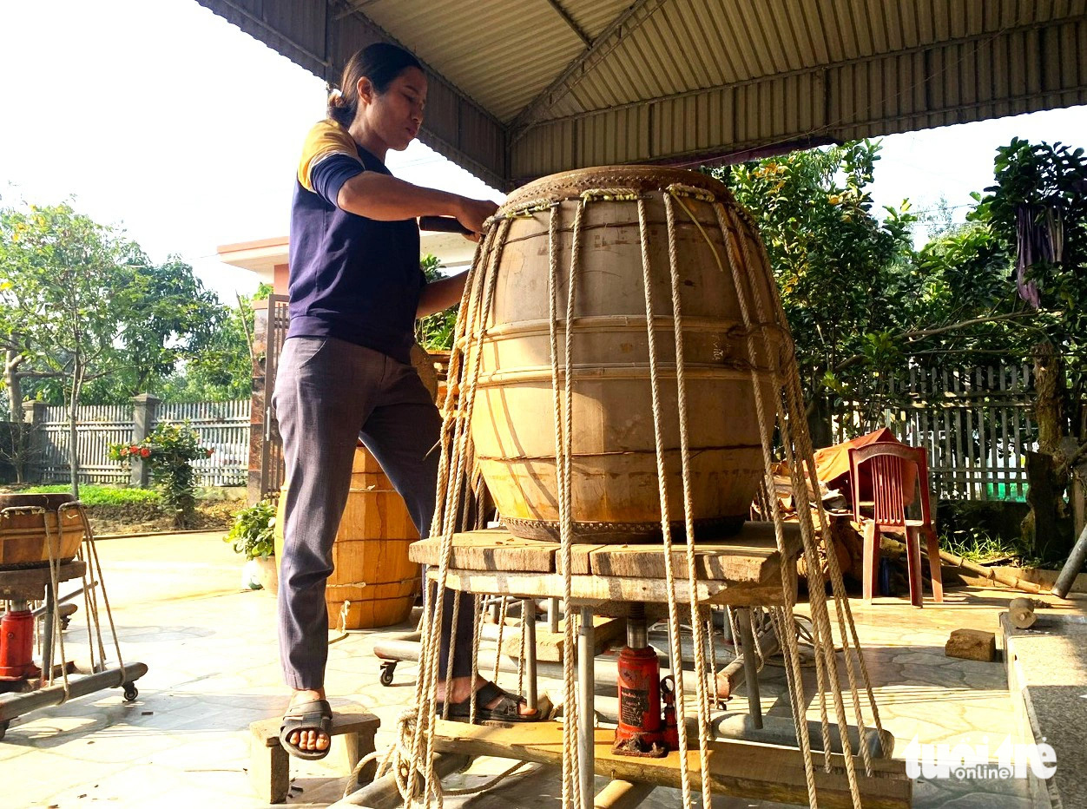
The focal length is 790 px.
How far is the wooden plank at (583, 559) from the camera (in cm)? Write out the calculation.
Opposite edges: (556, 571), (605, 545)
True size ≈ 9.3 cm
Size in pixels = √((605 − 556)² + (571 − 545)²) = 55 px
Distance from the camera = focal length × true size ÷ size in pixels = 790 × 9.3 ÷ 55 = 133.6 cm
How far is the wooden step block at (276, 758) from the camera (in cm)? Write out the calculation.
Opposite edges: (248, 765), (375, 747)
True size ≈ 31.7 cm
Size in pixels = √((375 − 248)² + (765 − 747)²) = 128 px
Distance from the camera = focal length × true size ÷ size in pixels = 790 × 31.7 ÷ 128 = 195.6 cm
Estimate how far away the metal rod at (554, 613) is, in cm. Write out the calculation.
Opposite edges: (553, 597), (553, 633)
True size ≈ 14.1 cm
Size in pixels = 633 − 597 = 36 px
Distance from the camera = focal length × true size ÷ size in pixels = 790 × 14.1 ÷ 36 = 309.4 cm
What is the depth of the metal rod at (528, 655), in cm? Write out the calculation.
Opposite edges: (528, 598), (530, 711)
True size ≈ 31.0 cm
Size in pixels = √((530 − 528)² + (711 − 598)²) = 113 px
Distance from the camera = focal length × true size ÷ size in pixels = 790 × 31.0 ÷ 113 = 216.7 cm
